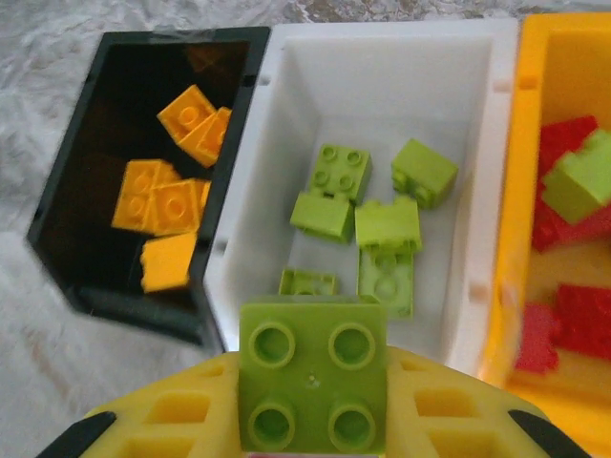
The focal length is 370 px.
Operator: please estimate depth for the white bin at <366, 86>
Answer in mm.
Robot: Around 219 mm.
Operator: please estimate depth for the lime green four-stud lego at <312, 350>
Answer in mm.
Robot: Around 77 mm.
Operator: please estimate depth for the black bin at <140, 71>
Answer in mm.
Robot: Around 245 mm.
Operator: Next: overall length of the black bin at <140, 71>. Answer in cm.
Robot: Around 17.9 cm.
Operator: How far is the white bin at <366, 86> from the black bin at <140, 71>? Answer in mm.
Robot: Around 149 mm.
